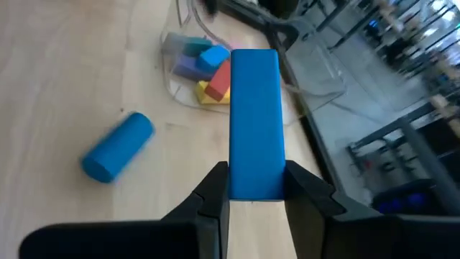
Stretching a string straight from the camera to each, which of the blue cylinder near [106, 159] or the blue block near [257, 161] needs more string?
The blue cylinder
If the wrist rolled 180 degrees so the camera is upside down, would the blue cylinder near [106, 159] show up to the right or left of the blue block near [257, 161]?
Right
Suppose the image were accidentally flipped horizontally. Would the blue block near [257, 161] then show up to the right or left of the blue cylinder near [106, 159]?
Left
